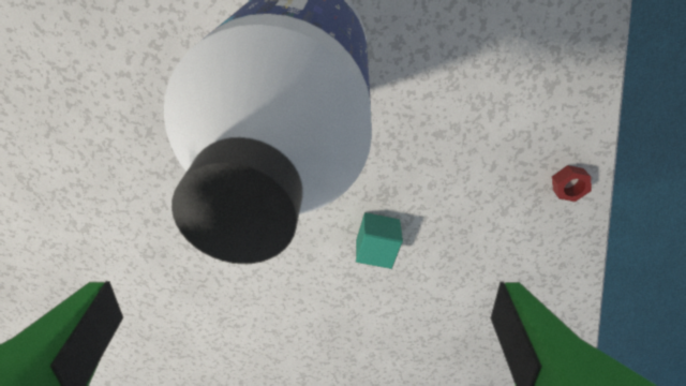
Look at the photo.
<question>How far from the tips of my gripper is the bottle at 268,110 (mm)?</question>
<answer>54 mm</answer>
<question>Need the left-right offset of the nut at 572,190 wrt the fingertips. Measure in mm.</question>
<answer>right 155 mm</answer>
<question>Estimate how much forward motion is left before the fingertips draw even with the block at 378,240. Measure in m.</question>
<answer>0.126 m</answer>
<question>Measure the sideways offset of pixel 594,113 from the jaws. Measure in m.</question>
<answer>right 0.155 m</answer>
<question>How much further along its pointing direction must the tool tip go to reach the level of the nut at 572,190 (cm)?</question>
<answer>14.2 cm</answer>
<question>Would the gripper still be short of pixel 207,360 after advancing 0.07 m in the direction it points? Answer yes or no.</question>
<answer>yes</answer>
